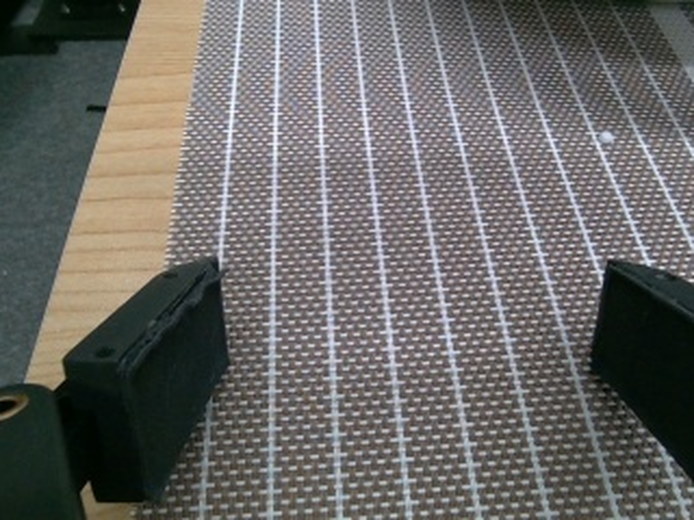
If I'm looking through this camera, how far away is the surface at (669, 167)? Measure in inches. Close to 4.8 in.
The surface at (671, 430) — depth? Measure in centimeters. Close to 7.0 cm.
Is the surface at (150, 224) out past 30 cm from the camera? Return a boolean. false
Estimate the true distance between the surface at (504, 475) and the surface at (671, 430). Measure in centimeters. Roughly 3.2 cm.
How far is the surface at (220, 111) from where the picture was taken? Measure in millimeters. 140 mm.
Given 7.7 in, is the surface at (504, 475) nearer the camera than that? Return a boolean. true
